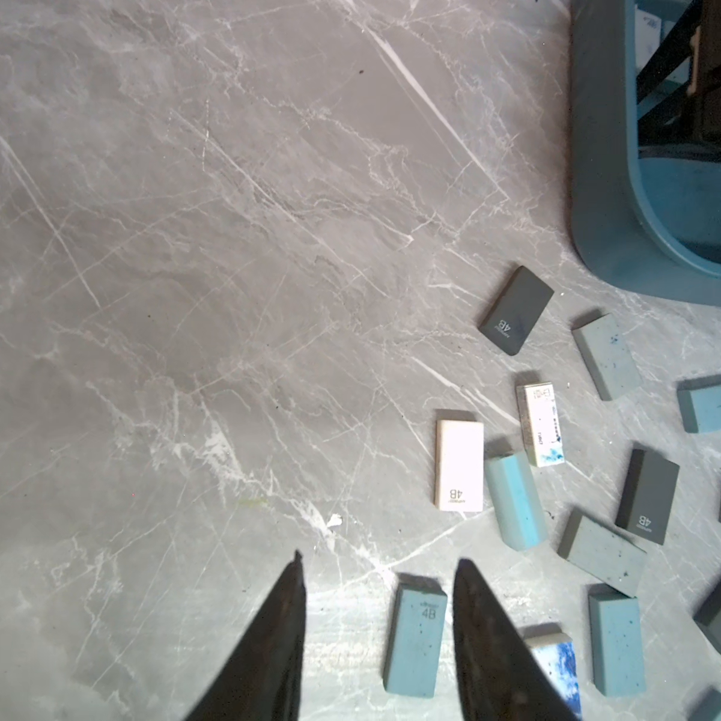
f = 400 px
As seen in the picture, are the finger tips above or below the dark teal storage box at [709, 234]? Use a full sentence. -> In the picture, the finger tips are below the dark teal storage box at [709, 234].
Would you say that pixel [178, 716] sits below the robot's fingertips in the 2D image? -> Yes.
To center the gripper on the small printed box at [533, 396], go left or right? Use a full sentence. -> To grasp the small printed box at [533, 396], the jaws have to slide right.
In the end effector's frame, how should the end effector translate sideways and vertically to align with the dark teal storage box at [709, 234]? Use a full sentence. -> The sideways and vertical offset from the gripper's axis to the dark teal storage box at [709, 234] is 22.0 cm right and 3.3 cm up.
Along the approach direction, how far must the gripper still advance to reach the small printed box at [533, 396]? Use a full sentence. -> Counting only the direction the gripper points, the small printed box at [533, 396] is ahead of the jaw tips by 12.8 cm.
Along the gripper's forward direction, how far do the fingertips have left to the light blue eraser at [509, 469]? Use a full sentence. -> Along the gripper's pointing direction, the light blue eraser at [509, 469] lies ahead of the fingertips by 10.3 cm.
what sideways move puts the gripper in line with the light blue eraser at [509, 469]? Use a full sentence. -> Relative to the jaws, the side-to-side position of the light blue eraser at [509, 469] is 6.7 cm right.
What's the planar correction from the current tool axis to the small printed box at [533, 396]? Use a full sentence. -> In the gripper frame, pointing the fingers straight at the small printed box at [533, 396] calls for a shift of 8.4 cm right and 3.3 cm down.
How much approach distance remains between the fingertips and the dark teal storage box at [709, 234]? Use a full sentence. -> The approach depth from the fingertips to the dark teal storage box at [709, 234] is about 21.3 cm.
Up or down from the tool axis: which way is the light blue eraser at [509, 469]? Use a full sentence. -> In gripper coordinates, the vertical direction toward the light blue eraser at [509, 469] is down.
